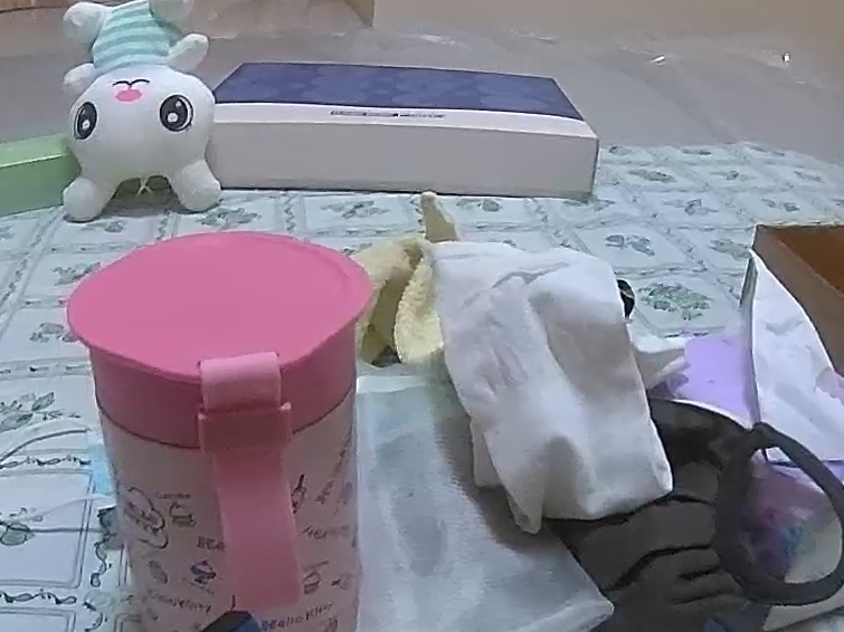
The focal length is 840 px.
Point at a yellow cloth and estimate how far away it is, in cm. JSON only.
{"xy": [400, 303], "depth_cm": 42.2}
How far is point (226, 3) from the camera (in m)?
1.690
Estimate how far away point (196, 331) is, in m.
0.218
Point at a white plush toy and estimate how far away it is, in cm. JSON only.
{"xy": [138, 118], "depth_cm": 56.3}
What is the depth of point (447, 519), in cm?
32.1
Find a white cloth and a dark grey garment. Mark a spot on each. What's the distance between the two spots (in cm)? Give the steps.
White cloth: at (551, 375), depth: about 31.2 cm
Dark grey garment: at (685, 565), depth: about 29.2 cm
Gap across the image: about 8.4 cm
Depth gap = 31.2 - 29.2 = 2.0 cm
Straight-line distance = sqrt(gap across the image^2 + depth gap^2) = sqrt(8.4^2 + 2.0^2) = 8.6 cm
